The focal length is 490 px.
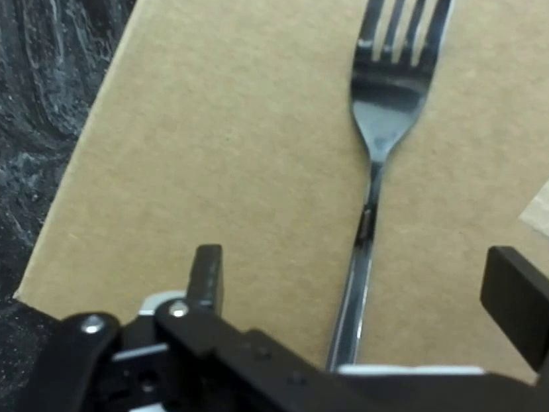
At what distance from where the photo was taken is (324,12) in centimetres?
15.8

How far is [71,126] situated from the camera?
0.255m

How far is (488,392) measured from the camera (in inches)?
3.61

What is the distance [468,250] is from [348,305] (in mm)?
48

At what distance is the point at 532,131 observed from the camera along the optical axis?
0.541 feet

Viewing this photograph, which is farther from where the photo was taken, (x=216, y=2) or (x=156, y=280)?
(x=156, y=280)

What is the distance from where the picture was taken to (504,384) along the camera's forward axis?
0.095 metres

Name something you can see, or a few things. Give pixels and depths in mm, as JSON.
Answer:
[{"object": "brown cardboard box", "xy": [234, 174], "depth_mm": 174}, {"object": "four-tined fork", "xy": [387, 106], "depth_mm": 162}]

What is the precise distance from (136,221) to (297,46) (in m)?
0.086

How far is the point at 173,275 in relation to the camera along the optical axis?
0.187 m

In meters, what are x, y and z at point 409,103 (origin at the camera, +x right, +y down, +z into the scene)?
(0.044, -0.034, 0.161)

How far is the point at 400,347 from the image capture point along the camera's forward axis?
19.0 cm

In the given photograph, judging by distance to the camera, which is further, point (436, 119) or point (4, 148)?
point (4, 148)

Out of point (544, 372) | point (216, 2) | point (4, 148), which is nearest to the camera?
point (544, 372)

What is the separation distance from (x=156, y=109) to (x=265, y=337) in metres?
0.103

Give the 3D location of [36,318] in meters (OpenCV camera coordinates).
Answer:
(-0.143, 0.068, 0.289)

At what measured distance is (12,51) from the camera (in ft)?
0.810

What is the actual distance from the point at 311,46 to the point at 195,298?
9.1cm
